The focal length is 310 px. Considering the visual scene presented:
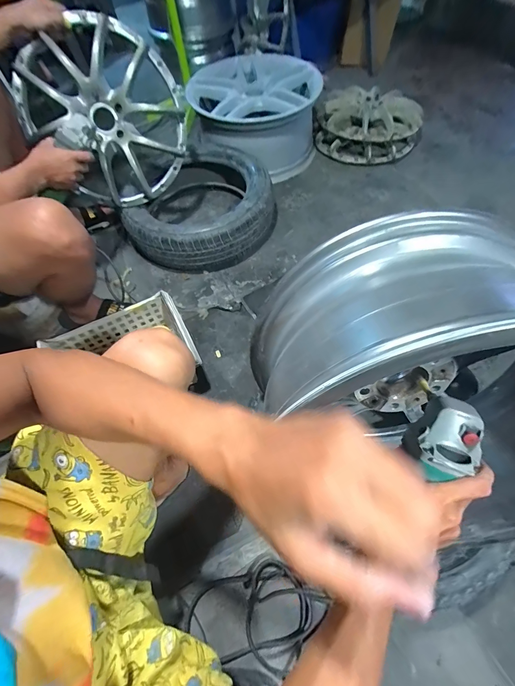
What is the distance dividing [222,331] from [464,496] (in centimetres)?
70.6

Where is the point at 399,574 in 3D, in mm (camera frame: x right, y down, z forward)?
(69, 113, 149)

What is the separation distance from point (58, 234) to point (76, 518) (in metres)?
0.446

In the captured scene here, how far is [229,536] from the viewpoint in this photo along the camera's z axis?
0.652 metres

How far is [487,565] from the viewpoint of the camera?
501 mm

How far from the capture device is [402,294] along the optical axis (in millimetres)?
308

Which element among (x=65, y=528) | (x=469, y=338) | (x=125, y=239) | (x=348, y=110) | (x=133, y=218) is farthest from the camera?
(x=348, y=110)

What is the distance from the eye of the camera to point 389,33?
1.575 m

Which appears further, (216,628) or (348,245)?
(216,628)

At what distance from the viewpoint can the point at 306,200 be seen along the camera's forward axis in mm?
1162

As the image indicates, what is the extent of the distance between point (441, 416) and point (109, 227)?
1262 mm

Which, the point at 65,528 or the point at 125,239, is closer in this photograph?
the point at 65,528

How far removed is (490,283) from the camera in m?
0.285

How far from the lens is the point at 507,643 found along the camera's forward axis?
0.553m

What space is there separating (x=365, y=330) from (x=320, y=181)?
3.774ft

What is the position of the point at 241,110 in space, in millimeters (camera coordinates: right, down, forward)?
(-56, -838, 1102)

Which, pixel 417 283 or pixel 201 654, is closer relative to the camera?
pixel 417 283

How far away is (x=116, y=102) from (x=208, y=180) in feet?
1.745

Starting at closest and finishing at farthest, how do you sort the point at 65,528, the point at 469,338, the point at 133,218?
the point at 469,338 < the point at 65,528 < the point at 133,218

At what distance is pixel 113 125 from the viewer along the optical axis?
84.3 centimetres

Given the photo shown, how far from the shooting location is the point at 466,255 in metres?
0.345

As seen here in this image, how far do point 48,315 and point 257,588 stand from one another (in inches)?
35.51

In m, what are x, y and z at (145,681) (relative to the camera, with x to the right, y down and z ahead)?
(-0.125, 0.379, 0.343)
